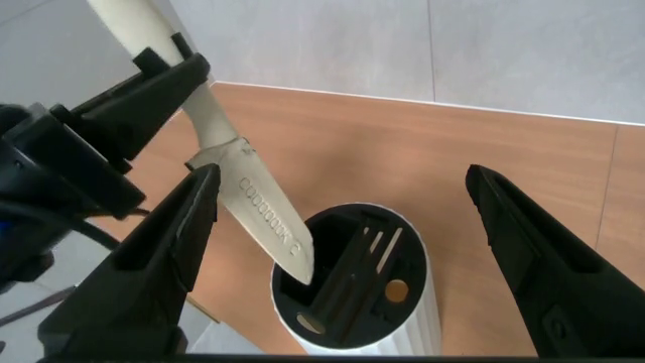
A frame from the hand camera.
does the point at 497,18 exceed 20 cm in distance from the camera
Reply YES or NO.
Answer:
YES.
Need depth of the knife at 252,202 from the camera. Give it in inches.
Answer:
10.5 in.
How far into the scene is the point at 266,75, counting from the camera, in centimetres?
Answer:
98.4 cm.
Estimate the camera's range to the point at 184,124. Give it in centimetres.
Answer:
103.8 cm.
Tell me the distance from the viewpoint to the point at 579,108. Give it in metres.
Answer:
0.567 m.
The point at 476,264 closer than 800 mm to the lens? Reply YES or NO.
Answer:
YES.
